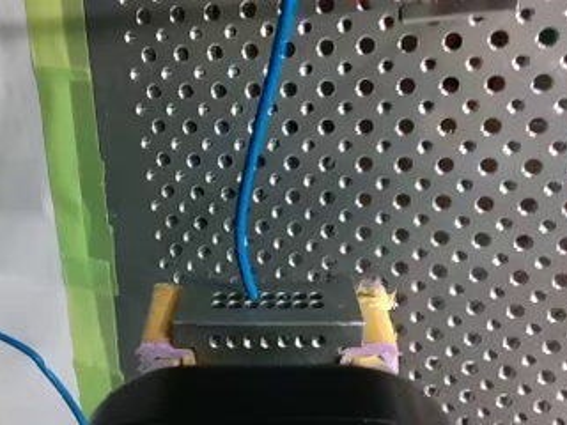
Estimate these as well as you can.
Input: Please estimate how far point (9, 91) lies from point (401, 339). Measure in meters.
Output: 0.288 m or so.
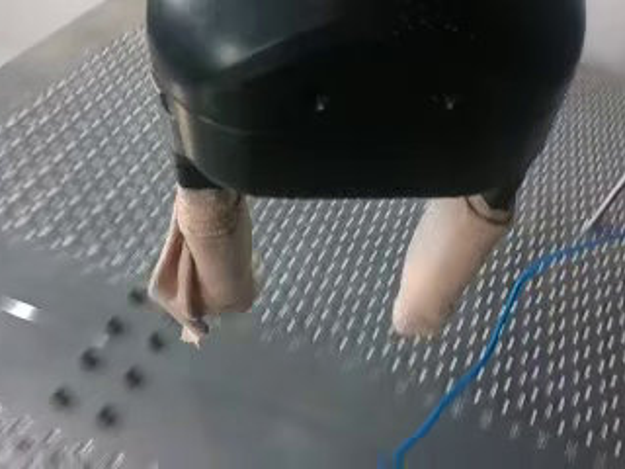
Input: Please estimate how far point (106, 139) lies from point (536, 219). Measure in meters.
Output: 0.409 m or so.
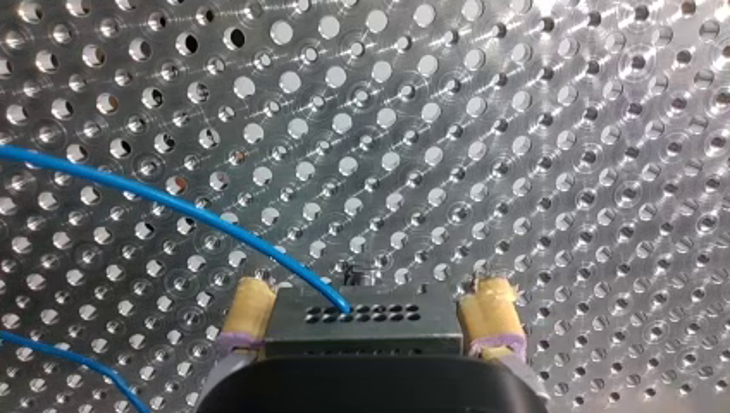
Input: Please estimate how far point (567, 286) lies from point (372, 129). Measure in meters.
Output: 0.127 m or so.
